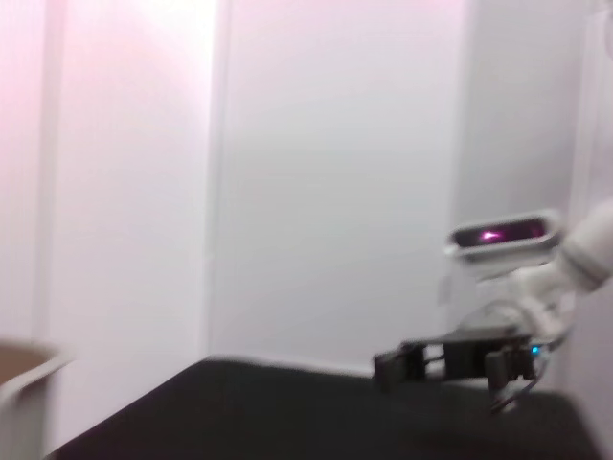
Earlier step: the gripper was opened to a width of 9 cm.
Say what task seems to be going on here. No clear task is visible; a robot arm with a gripper is held over a bare black surface.
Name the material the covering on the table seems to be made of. Probably black fabric
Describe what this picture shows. A blurry view of a white robot arm with a black gripper and a camera over a black tabletop, with pale panels behind it and part of a light-coloured box-like object at the left edge.
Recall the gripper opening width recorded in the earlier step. 9 cm
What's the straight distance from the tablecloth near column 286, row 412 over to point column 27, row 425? It's about 0.491 m.
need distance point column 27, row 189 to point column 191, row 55 0.385 m
